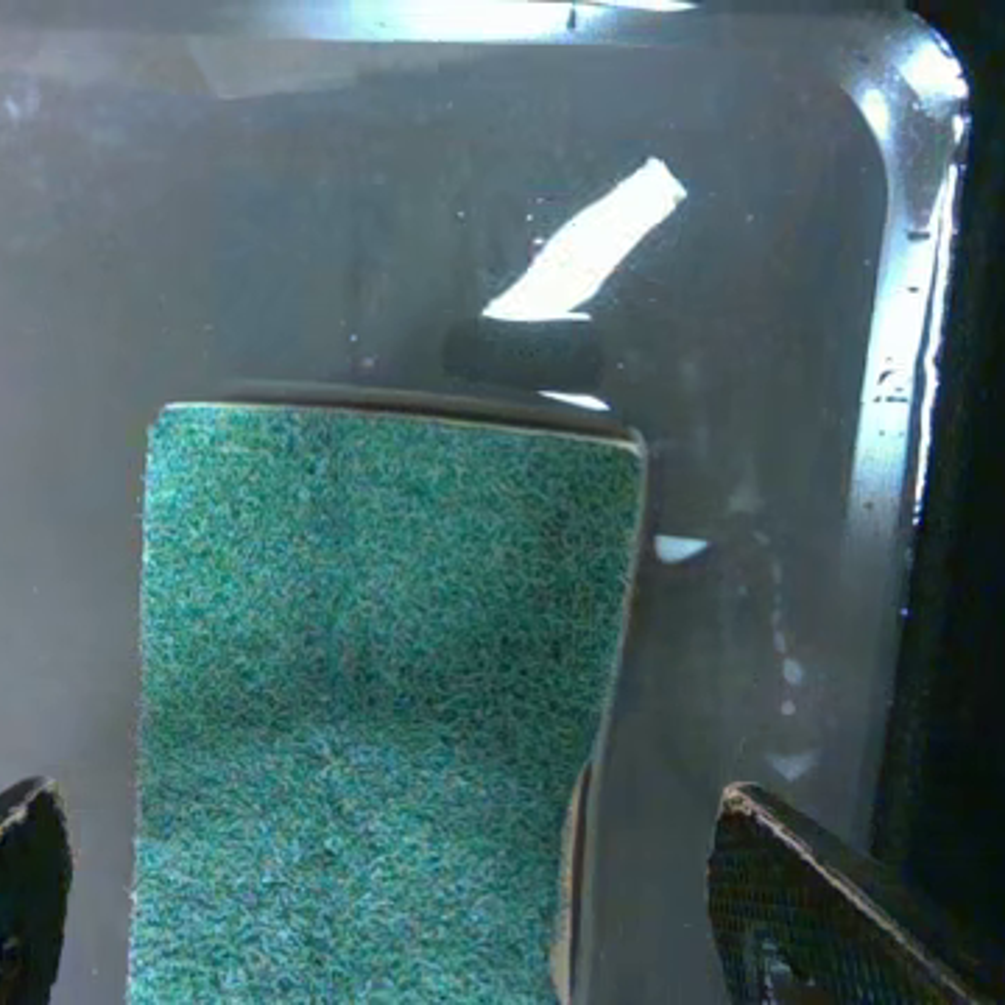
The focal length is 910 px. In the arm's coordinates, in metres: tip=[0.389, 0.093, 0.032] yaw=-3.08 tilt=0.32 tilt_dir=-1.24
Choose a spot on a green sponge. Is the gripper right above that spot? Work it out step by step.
Green sponge: at (381, 643)
Spot straight below the gripper: (391, 792)
Gap right in the image: about -0.001 m
Gap up in the image: about 0.018 m
Image right, in the arm's axes = (cos(yaw), sin(yaw)) = (cos(-3.08), sin(-3.08)) = (-0.998, -0.062)
Image up, in the arm's axes = (-sin(yaw), cos(yaw)) = (0.062, -0.998)
Move = gap right * image right + gap up * image up = -0.001 * (-0.998, -0.062) + 0.018 * (0.062, -0.998) = (0.002, -0.018) m
Target = tip + move = (0.389, 0.093) + (0.002, -0.018) = (0.391, 0.075) m
Length of the move = sqrt(0.002^2 + (-0.018)^2) = 0.018 m
Lined up (within 0.02 m)? 0.018 < 0.02, so yes
